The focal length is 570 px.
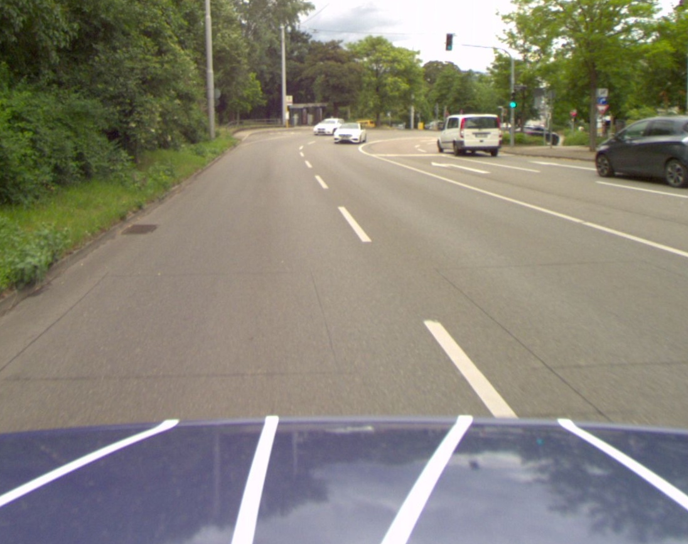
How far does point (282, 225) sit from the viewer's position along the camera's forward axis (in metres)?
9.45

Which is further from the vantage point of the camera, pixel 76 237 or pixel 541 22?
pixel 541 22

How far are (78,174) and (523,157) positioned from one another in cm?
2012

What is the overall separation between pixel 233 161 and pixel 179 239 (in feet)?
49.7

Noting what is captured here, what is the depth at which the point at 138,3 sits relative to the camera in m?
10.8

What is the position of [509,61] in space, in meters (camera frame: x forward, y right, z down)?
(35.55, 10.34, -13.19)

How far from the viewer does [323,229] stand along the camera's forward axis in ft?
30.1

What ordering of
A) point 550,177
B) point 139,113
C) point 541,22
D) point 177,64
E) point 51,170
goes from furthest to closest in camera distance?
point 541,22 → point 550,177 → point 177,64 → point 139,113 → point 51,170

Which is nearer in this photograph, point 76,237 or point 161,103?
point 76,237

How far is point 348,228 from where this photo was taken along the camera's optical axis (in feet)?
30.5

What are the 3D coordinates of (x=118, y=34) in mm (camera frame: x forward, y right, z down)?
(11679, -5136, -5255)

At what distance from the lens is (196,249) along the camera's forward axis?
778 centimetres

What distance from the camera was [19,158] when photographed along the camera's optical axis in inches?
247

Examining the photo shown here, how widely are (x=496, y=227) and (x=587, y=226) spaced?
4.59ft

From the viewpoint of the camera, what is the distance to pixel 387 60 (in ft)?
234

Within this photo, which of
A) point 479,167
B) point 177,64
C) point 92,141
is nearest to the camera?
point 92,141

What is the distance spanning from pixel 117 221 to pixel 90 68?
5.20 meters

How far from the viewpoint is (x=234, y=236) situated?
859cm

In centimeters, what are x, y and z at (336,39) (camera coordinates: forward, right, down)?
(6647, -93, -2813)

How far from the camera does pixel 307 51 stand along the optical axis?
71543 mm

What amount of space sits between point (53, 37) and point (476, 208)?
862 cm

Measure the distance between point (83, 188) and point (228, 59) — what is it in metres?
27.1

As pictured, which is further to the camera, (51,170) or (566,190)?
(566,190)
